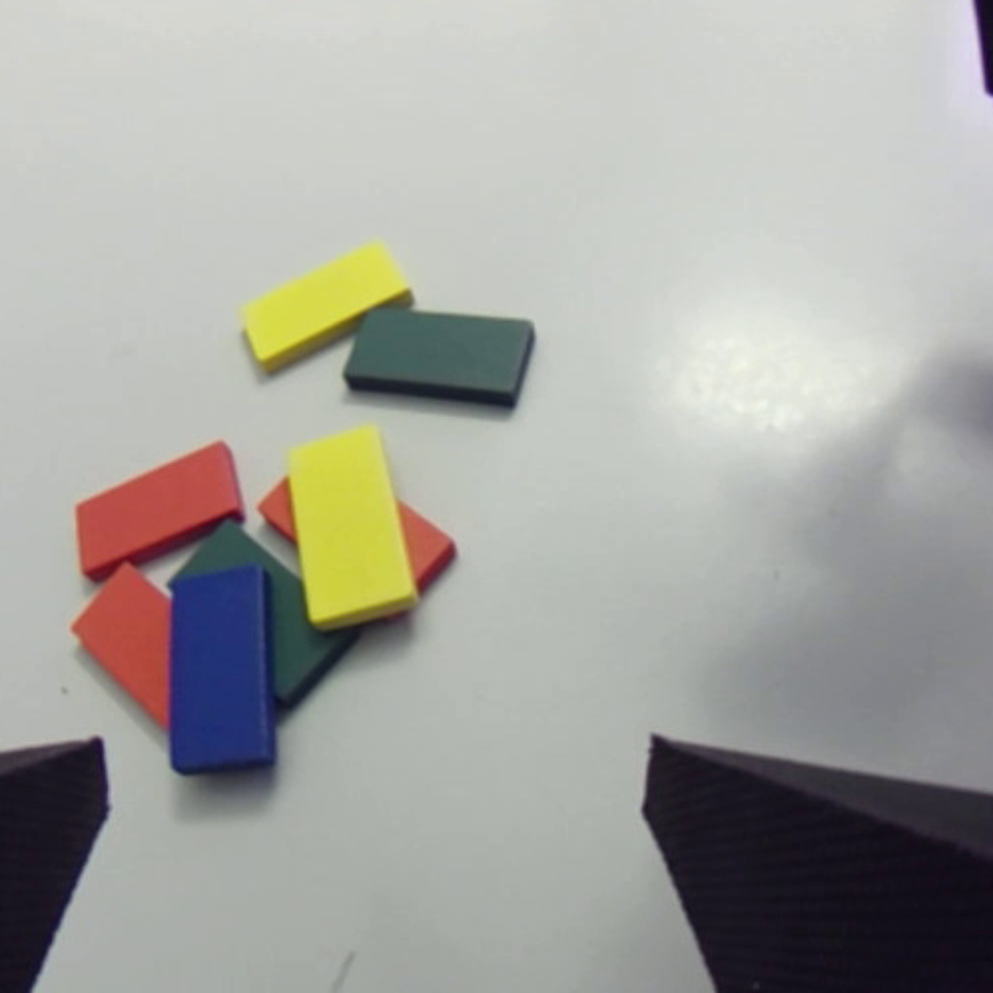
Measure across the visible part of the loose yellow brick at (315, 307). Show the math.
True span ≈ 4.3 cm
Edges: (246, 344), (396, 265)
Span in the image = √((396 - 246)² + (344 - 265)²) = 170 px
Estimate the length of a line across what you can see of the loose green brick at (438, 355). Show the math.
True span ≈ 4.3 cm
Edges: (350, 345), (528, 366)
Span in the image = √((528 - 350)² + (366 - 345)²) = 179 px
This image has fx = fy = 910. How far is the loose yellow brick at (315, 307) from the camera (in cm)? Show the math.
Distance from the camera = focal length × true span / span in the image = 910 × 4.3 / 170 = 23.0 cm
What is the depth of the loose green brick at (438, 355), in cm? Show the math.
Distance from the camera = focal length × true span / span in the image = 910 × 4.3 / 179 = 21.9 cm
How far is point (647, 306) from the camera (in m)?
0.203
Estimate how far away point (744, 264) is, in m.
0.201
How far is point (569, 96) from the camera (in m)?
0.247
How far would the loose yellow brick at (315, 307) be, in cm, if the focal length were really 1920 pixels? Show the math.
Distance from the camera = focal length × true span / span in the image = 1920 × 4.3 / 170 = 48.6 cm
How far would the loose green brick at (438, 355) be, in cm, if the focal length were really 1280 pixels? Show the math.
Distance from the camera = focal length × true span / span in the image = 1280 × 4.3 / 179 = 30.7 cm
